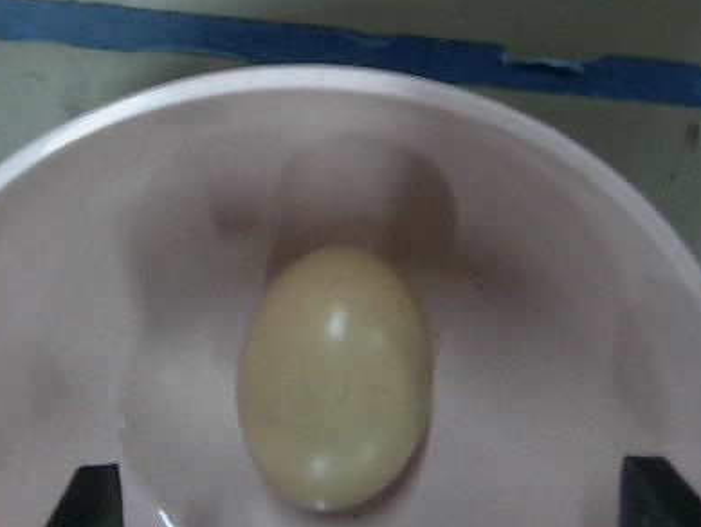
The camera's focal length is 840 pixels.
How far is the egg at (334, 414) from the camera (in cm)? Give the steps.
Physical size: about 5.6 cm
Endpoints: (334, 246), (334, 509)
Size in pixels = 509 - 246 = 263 px
Distance = focal length * physical size / size in pixels = 840 * 5.6 / 263 = 17.9 cm
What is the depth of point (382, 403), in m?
0.169
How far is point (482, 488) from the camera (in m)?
0.196
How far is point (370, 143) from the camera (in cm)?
17.3
